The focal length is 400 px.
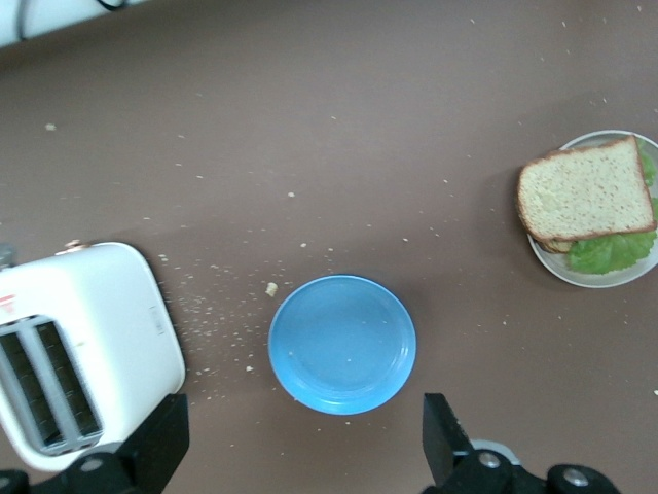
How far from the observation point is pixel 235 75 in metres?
0.508

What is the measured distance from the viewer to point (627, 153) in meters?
0.458

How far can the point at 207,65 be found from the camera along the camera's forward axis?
507 mm

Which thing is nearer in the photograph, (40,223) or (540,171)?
(540,171)

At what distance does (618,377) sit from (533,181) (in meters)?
0.317

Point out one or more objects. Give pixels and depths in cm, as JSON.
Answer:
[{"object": "sandwich", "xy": [584, 189], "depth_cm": 46.7}, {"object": "plate", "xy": [563, 265], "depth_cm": 52.5}]

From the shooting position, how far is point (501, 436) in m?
0.574

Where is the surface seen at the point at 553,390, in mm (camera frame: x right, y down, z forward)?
(314, 198, 561)

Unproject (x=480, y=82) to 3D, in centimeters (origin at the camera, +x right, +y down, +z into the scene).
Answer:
(18.8, -21.4, 50.3)

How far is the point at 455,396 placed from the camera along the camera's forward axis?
22.30 inches

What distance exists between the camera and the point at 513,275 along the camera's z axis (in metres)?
0.539

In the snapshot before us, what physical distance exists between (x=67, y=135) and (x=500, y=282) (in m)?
0.613

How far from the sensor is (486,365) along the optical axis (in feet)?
1.832

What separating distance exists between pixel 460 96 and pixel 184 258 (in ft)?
1.387

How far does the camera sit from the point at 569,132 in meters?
0.510

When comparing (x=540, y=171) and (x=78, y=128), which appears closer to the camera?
(x=540, y=171)

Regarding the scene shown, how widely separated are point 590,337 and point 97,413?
619 millimetres

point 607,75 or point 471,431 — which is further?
point 471,431
